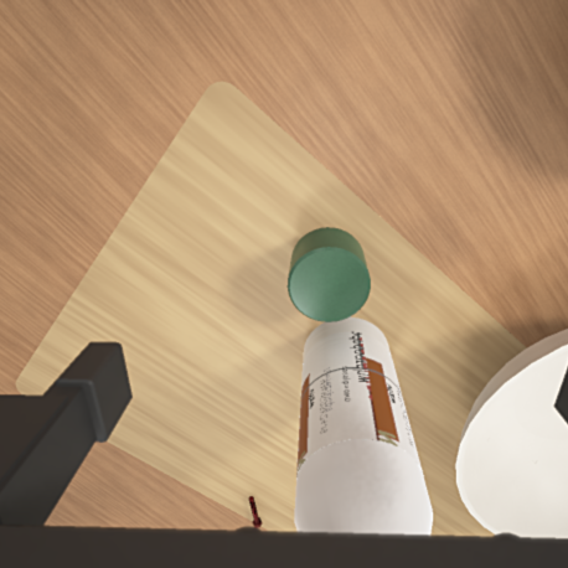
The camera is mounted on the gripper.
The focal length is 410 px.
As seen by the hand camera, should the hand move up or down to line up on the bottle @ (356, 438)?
down
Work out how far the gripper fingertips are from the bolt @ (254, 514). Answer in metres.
around 0.238m
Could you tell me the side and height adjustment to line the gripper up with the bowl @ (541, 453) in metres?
0.136m right and 0.135m down
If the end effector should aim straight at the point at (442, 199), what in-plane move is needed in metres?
0.053m right and 0.020m up
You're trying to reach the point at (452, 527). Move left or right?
right
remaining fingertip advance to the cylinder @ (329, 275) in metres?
around 0.081m
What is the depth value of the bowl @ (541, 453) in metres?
around 0.257m
